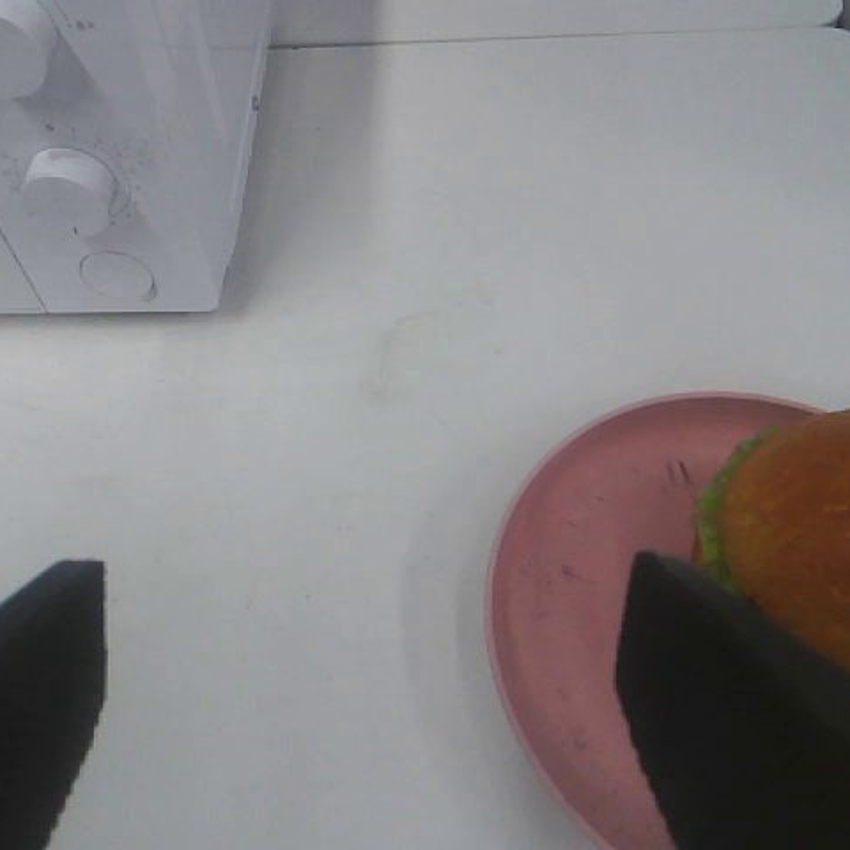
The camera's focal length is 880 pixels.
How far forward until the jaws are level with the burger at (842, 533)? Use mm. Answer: approximately 145mm
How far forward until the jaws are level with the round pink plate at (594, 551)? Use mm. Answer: approximately 231mm
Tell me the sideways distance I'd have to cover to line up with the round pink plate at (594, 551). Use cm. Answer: 10.5cm to the right
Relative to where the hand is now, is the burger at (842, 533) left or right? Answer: right
